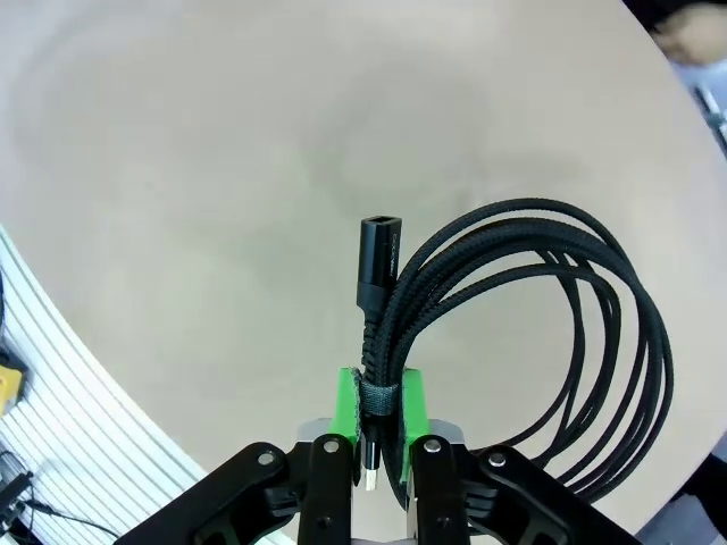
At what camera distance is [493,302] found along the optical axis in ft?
1.00

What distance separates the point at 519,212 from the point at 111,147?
1.068 ft

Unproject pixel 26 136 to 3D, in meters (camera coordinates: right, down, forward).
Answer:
(-0.309, -0.133, 0.264)

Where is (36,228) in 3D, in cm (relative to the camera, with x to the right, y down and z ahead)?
(-28.8, -4.7, 27.6)

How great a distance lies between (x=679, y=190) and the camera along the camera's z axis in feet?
1.00

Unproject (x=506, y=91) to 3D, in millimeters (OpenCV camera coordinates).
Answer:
(112, -150, 287)

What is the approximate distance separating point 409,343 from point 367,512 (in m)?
0.26

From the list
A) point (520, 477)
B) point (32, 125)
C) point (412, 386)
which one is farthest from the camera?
point (32, 125)

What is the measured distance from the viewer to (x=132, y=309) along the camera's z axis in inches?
11.41

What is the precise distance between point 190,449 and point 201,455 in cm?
1.1

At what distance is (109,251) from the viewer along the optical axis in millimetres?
283

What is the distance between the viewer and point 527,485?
8.5 cm

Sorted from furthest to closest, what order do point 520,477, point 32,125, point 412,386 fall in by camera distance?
point 32,125
point 412,386
point 520,477

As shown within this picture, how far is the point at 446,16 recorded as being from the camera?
10.89 inches

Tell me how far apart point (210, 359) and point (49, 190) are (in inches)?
8.20

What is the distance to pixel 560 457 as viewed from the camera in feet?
1.07

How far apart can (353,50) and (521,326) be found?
251 millimetres

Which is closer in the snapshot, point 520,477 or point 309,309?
point 520,477

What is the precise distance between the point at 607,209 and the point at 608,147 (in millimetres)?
55

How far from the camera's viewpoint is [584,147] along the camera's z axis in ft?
0.97

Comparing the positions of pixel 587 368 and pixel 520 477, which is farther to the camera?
pixel 587 368

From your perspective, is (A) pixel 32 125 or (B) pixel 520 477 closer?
(B) pixel 520 477

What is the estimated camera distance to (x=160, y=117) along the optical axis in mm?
273
